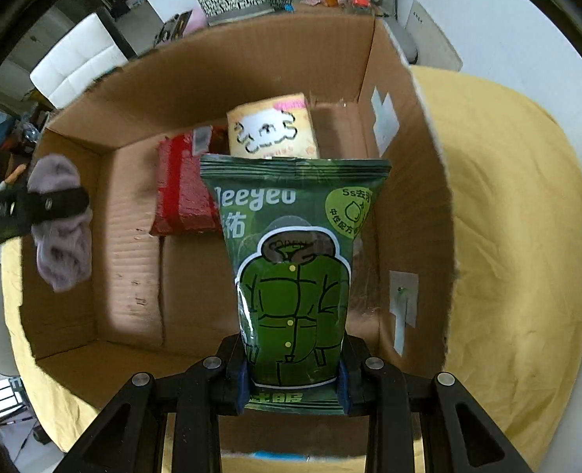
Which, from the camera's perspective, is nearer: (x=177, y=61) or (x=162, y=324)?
(x=177, y=61)

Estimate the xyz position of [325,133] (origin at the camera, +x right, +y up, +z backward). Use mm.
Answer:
(30, 90, -196)

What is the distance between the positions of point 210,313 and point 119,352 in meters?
0.119

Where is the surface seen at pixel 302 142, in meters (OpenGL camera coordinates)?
(0.008, 0.060, -0.147)

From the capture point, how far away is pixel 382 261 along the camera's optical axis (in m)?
0.171

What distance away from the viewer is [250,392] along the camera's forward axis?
0.257 ft

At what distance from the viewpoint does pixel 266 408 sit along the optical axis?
0.258ft

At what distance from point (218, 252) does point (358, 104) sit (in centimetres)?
18.2

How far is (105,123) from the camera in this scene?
0.172m

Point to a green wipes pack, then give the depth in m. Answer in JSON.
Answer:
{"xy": [294, 259], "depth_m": 0.076}

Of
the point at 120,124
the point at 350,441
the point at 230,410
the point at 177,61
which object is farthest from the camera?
the point at 120,124

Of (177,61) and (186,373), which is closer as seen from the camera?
(186,373)

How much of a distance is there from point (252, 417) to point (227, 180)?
0.400ft

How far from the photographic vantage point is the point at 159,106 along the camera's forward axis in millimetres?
174

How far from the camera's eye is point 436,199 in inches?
3.63

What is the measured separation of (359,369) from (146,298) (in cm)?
20.7

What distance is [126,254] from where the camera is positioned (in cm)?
20.7

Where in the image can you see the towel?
(61, 240)

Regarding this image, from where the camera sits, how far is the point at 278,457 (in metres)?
0.077
